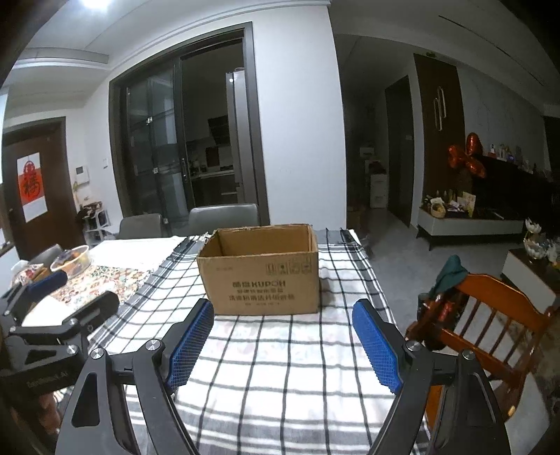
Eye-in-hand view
farthest of point (232, 249) and point (415, 274): Point (415, 274)
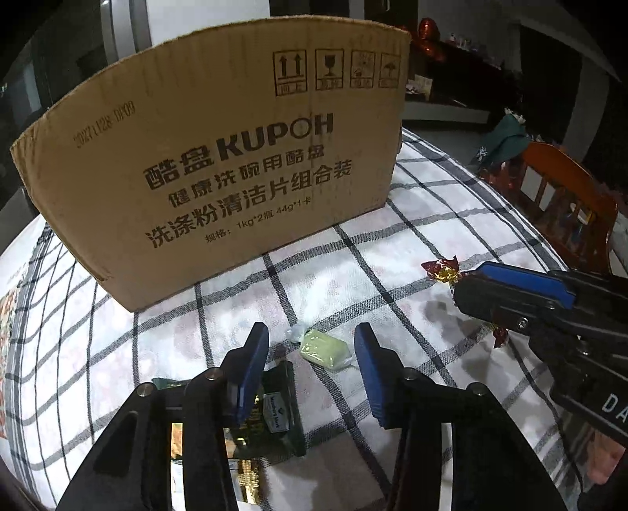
farthest of point (458, 234) and point (357, 61): Point (458, 234)
